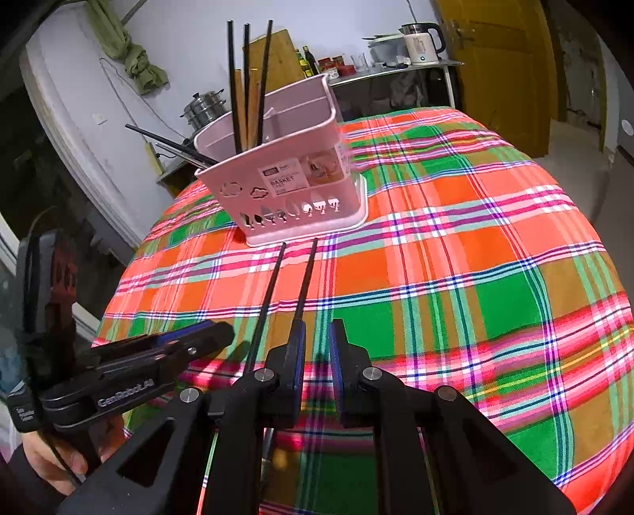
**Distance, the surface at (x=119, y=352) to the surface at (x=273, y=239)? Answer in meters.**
0.192 m

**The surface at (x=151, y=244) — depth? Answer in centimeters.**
41.8 cm

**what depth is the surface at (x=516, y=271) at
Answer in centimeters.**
13.3 cm

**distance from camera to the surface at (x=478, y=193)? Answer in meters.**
0.193 m

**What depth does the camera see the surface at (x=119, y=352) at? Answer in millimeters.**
127 mm

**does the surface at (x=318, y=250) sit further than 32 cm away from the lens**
No

